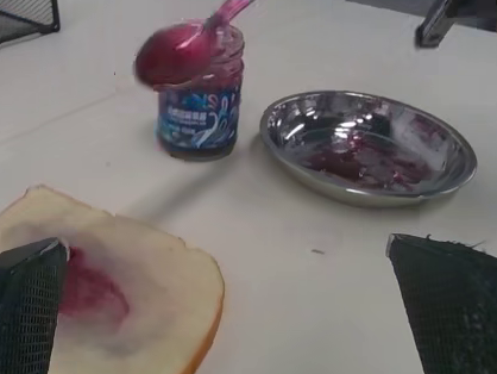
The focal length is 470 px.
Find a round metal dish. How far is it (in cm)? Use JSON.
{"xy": [362, 149], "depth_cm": 34.1}
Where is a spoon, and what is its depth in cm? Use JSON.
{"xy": [176, 54], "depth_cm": 28.2}
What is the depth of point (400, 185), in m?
0.310
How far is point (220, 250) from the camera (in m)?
0.259
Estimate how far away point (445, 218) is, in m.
0.291
